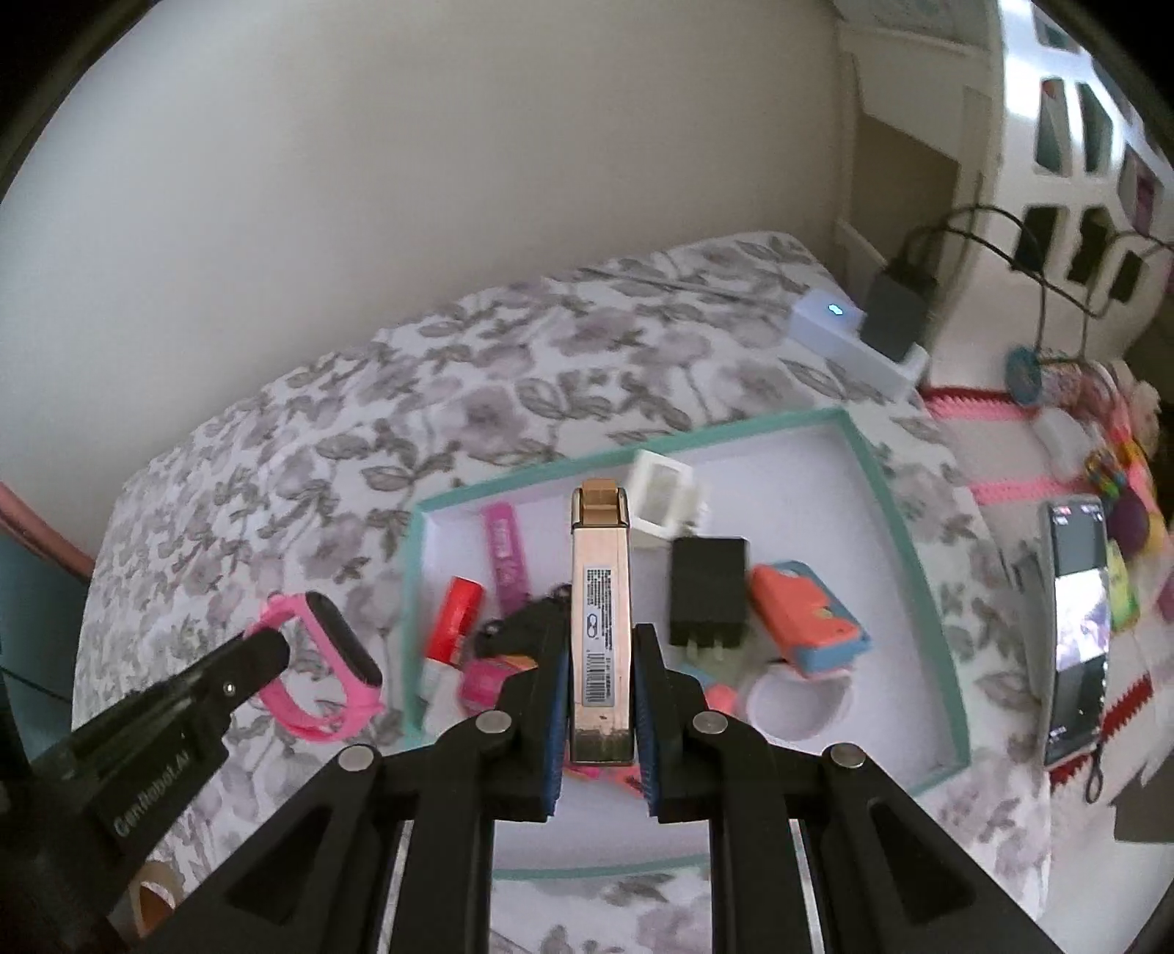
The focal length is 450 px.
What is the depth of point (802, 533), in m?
0.251
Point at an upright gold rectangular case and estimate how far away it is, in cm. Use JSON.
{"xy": [600, 617], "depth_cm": 11.2}
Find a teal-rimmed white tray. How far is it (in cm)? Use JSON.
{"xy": [905, 547], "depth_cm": 21.1}
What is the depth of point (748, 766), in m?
0.065
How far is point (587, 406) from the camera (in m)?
0.332
